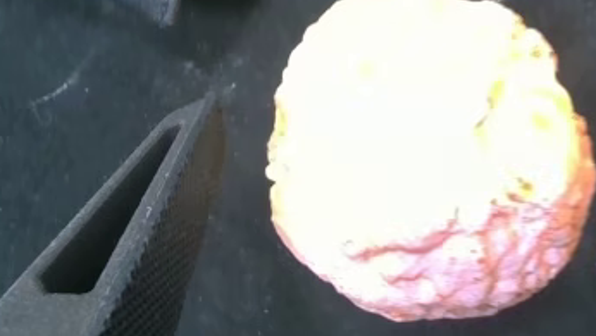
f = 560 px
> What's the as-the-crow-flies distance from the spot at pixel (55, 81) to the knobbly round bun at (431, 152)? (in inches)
approximately 4.6 inches
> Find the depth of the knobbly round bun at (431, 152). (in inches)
approximately 4.0 inches
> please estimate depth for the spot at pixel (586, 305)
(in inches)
approximately 5.8 inches
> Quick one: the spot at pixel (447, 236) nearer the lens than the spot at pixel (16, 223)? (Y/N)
Y
